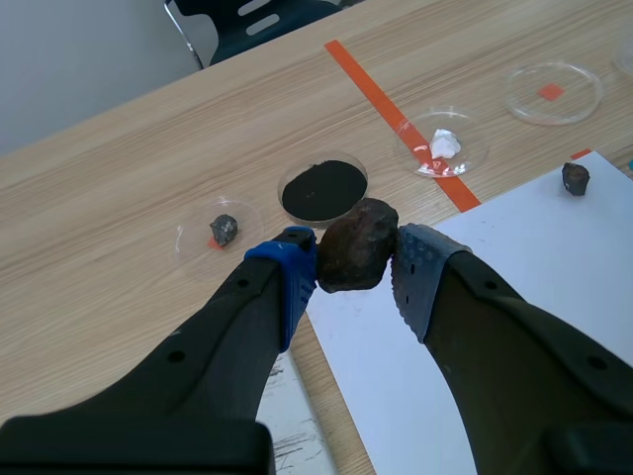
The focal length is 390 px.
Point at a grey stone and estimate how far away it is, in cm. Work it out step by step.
Position in the image: (224, 229)
Edges: (214, 239), (235, 218)
Size in pixels = sqrt((235 - 214)^2 + (239 - 218)^2) = 30 px
True size: about 2.7 cm
Distance from the camera = focal length * true size / size in pixels = 390 * 2.7 / 30 = 35.1 cm
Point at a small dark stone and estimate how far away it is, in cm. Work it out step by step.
Position in the image: (576, 178)
Edges: (569, 192), (579, 164)
Size in pixels = sqrt((579 - 569)^2 + (192 - 164)^2) = 30 px
True size: about 2.4 cm
Distance from the camera = focal length * true size / size in pixels = 390 * 2.4 / 30 = 31.2 cm
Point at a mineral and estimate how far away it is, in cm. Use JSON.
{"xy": [357, 243], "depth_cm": 14.3}
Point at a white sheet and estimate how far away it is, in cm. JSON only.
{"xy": [535, 246], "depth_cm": 31.2}
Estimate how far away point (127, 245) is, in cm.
39.8
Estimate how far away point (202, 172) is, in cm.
43.5
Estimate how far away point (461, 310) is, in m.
0.11
